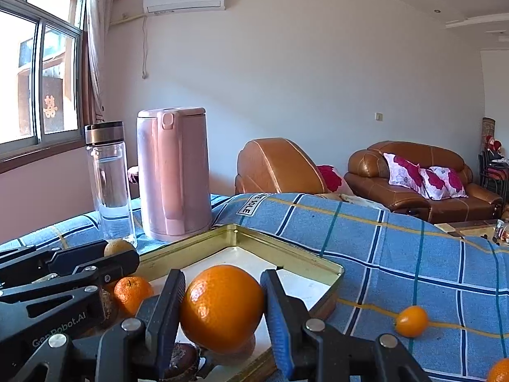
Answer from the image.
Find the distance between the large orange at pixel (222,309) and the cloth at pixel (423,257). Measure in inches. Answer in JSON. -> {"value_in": 13.7}
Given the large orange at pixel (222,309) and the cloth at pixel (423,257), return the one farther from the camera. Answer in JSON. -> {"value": "cloth"}
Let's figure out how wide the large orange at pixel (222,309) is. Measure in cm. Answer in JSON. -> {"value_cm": 3.2}
